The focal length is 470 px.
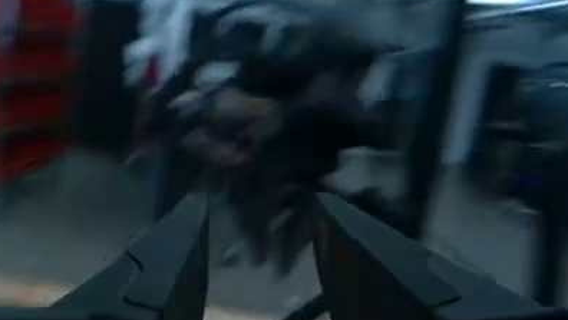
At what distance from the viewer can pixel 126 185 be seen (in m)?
3.80

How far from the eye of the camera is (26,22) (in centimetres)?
262.2

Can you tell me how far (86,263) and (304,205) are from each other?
2439 mm

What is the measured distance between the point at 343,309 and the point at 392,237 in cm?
1.9

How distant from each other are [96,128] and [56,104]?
862 mm

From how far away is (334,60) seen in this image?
15.85 inches

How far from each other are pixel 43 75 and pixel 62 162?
85.1 cm

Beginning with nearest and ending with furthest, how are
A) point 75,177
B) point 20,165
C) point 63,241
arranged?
point 63,241
point 20,165
point 75,177

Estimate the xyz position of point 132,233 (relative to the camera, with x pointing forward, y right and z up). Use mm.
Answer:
(2945, -984, -475)

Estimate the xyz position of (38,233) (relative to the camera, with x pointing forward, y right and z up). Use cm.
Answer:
(263.5, -146.9, -44.1)

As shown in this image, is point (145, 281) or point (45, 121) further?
point (45, 121)

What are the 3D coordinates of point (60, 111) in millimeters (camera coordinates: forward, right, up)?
(3237, -1646, 357)

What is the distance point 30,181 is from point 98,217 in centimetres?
76.2

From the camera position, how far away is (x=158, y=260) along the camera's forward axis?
71 mm

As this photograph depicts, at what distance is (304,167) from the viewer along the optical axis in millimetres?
351

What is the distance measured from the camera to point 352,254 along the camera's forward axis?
8.7cm

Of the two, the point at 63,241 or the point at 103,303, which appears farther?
the point at 63,241

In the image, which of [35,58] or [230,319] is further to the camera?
[35,58]

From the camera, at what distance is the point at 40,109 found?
2967 mm

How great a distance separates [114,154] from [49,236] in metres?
1.59

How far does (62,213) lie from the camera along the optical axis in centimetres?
298.8

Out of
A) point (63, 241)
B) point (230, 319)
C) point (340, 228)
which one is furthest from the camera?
point (63, 241)

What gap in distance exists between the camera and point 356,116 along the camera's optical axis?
0.35 m
